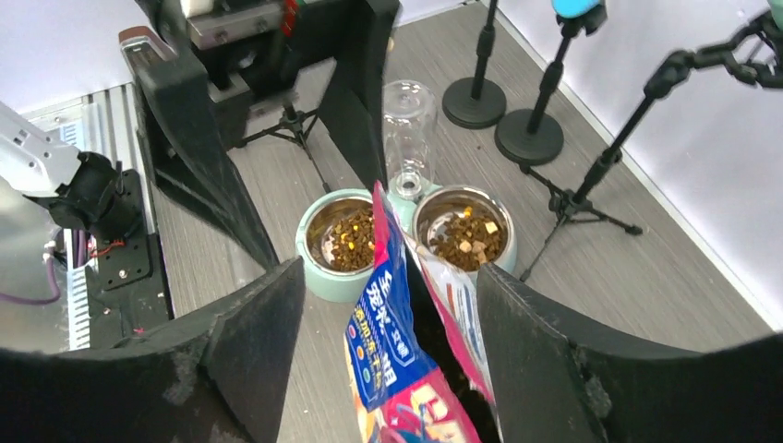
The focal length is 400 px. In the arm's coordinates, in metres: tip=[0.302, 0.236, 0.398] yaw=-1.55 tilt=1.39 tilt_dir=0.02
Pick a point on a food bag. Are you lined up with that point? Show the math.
Food bag: pixel (406, 401)
Where the gripper would land if lowered straight down: (389, 343)
Offset right in the image ~ 0.010 m
Offset up in the image ~ -0.034 m
Image right, in the arm's axes = (cos(yaw), sin(yaw)) = (cos(-1.55), sin(-1.55)) = (0.021, -1.000)
Image up, in the arm's axes = (-sin(yaw), cos(yaw)) = (1.000, 0.021)
Move = offset right * image right + offset up * image up = 0.010 * (0.021, -1.000) + (-0.034) * (1.000, 0.021) = (-0.034, -0.011) m
Target = tip + move = (0.302, 0.236) + (-0.034, -0.011) = (0.268, 0.225) m
Distance to move = sqrt((-0.034)**2 + (-0.011)**2) = 0.036 m
Lined up (within 0.02 m)? 0.036 >= 0.02, so no
